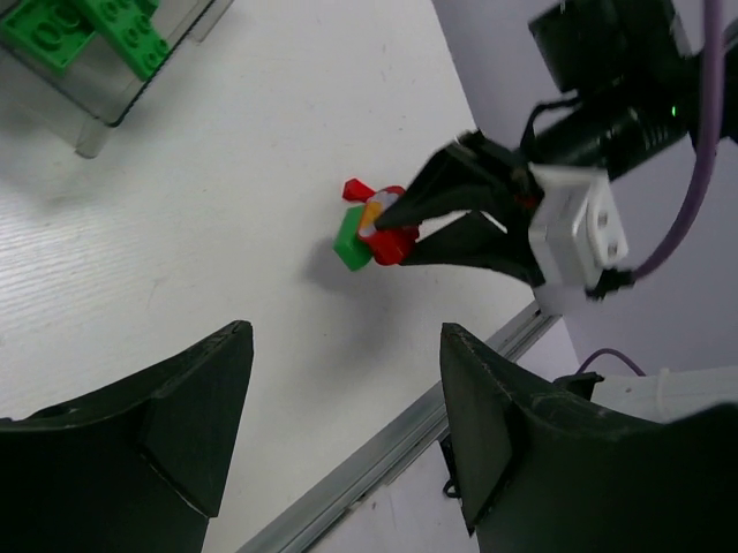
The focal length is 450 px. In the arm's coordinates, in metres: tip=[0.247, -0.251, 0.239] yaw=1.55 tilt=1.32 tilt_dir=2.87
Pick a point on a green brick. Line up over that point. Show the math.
Green brick: pixel (352, 250)
Where the gripper would land: (122, 382)
Error right in the image ≈ 0.128 m
Error up in the image ≈ 0.108 m
Image right, in the arm's axes = (cos(yaw), sin(yaw)) = (cos(1.55), sin(1.55)) = (0.021, 1.000)
Image up, in the arm's axes = (-sin(yaw), cos(yaw)) = (-1.000, 0.021)
Move = error right · image right + error up · image up = 0.128 · (0.021, 1.000) + 0.108 · (-1.000, 0.021) = (-0.105, 0.130) m
New position = tip + move = (0.247, -0.251) + (-0.105, 0.130) = (0.142, -0.121) m
Length of the move = √((-0.105)² + 0.130²) = 0.167 m
Lined up before moving (within 0.02 m)? 0.167 ≥ 0.02, so no
